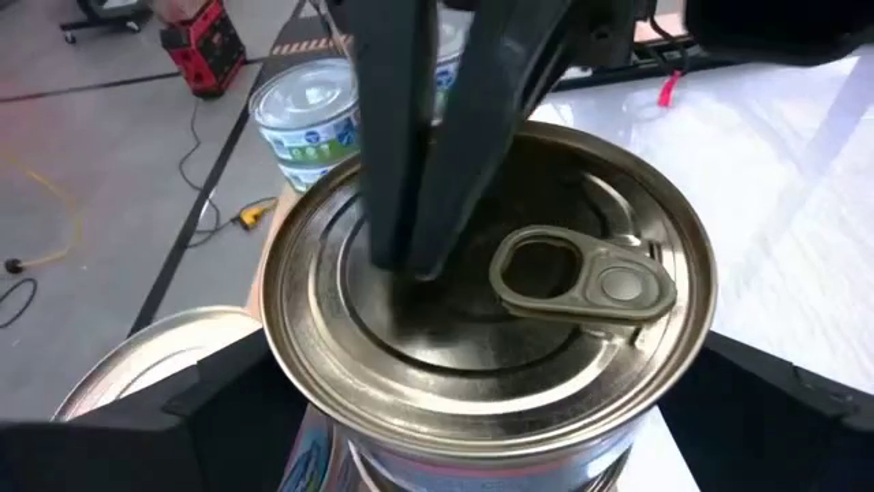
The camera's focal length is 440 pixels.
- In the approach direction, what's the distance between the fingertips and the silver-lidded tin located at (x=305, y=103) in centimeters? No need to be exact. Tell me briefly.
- That'd be 21 centimeters.
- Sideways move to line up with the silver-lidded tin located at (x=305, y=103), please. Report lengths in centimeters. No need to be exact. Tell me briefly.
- I'd say 10 centimeters to the left.
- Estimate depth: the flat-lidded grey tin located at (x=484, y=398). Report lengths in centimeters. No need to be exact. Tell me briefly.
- Estimated at 7 centimeters.
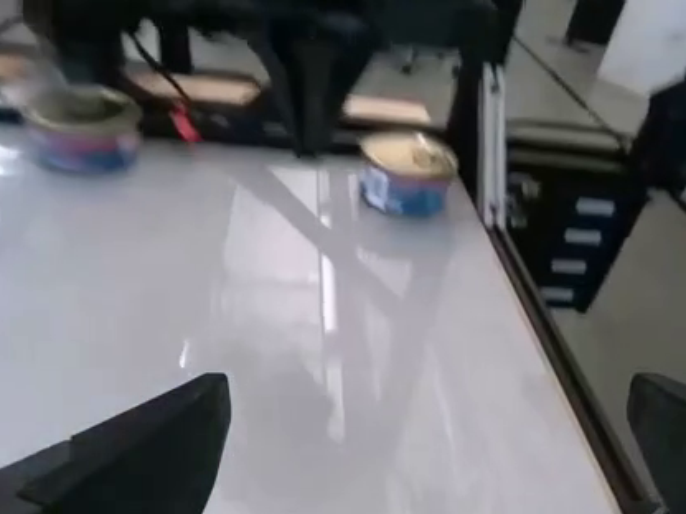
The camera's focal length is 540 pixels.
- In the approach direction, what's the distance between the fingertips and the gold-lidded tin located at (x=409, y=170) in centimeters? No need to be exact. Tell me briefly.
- That'd be 37 centimeters.
